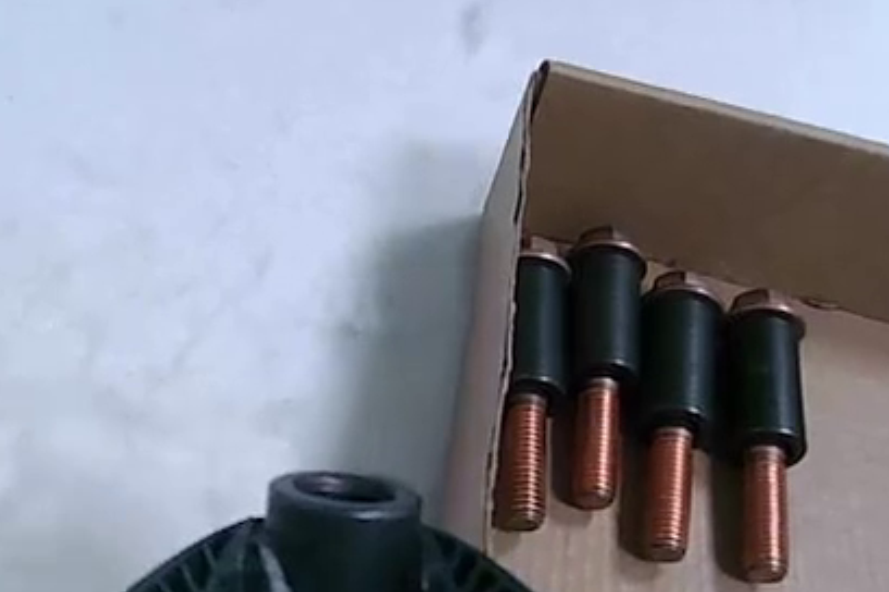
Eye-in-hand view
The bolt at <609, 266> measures 0.015 metres across.
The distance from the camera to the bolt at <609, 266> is 0.244 metres.
